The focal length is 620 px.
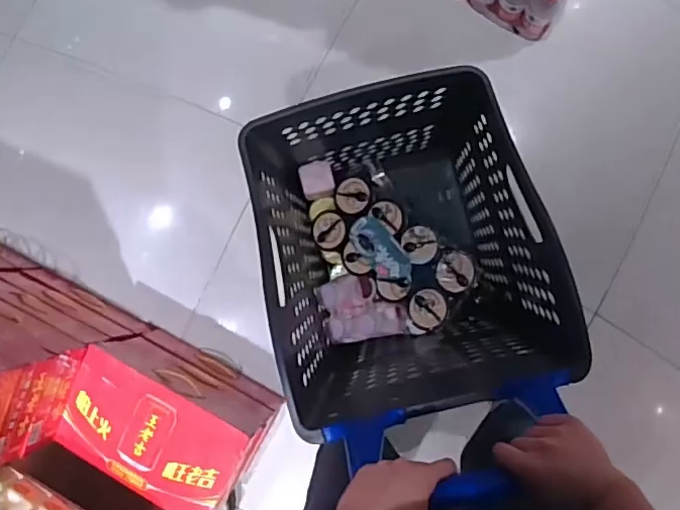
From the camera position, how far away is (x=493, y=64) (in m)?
1.302

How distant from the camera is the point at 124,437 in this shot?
3.297 ft

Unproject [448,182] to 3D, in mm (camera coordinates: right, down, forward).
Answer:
(217, -150, 1239)

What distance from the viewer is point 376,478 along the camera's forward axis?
51.0cm

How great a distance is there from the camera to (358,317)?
1045 mm

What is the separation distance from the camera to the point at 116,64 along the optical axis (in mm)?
1515

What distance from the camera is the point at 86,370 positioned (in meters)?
1.011

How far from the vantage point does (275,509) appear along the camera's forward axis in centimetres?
135.2

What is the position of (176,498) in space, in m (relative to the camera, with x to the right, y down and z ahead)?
(-0.286, 0.421, 1.000)

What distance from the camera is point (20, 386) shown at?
0.817 metres

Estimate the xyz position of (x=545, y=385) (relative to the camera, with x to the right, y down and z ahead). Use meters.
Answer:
(0.239, 0.143, 0.683)

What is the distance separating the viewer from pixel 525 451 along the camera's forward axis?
1.628ft
